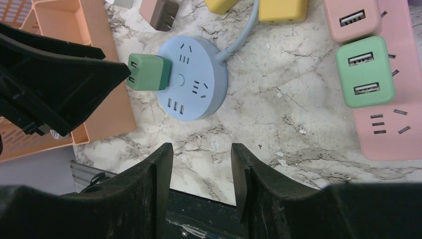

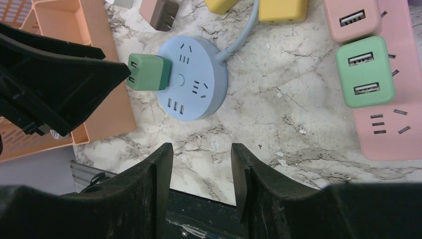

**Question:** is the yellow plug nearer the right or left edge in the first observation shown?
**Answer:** right

